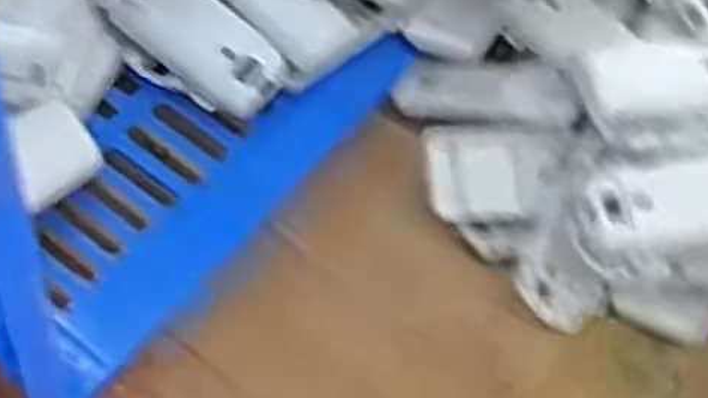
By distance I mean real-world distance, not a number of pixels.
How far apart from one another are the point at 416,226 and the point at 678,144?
134mm

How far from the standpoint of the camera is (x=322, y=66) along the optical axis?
61.2cm

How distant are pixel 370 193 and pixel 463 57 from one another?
0.091 m

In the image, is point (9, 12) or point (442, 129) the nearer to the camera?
point (9, 12)

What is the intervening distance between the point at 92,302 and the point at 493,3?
0.871 feet

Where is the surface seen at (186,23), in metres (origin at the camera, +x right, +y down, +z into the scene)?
(-0.086, -0.091, 0.589)

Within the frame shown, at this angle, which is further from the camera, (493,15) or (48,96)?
(493,15)

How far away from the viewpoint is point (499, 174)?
0.617 meters

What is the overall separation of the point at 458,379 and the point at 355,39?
0.607 ft

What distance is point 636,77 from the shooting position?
2.014 ft

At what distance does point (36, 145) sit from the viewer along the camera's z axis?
0.544m

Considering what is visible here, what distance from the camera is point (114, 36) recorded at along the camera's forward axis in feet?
1.977

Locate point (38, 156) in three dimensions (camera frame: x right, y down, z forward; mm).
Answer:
(-152, -21, 545)

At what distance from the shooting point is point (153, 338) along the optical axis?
1.831 ft

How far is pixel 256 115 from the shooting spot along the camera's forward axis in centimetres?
59.3

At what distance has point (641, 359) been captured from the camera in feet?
1.959

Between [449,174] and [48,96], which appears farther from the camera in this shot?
[449,174]

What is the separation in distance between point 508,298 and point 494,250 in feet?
0.083

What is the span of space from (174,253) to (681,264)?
0.811 feet

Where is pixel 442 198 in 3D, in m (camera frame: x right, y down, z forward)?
(0.044, 0.000, 0.598)

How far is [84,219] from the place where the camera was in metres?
0.564
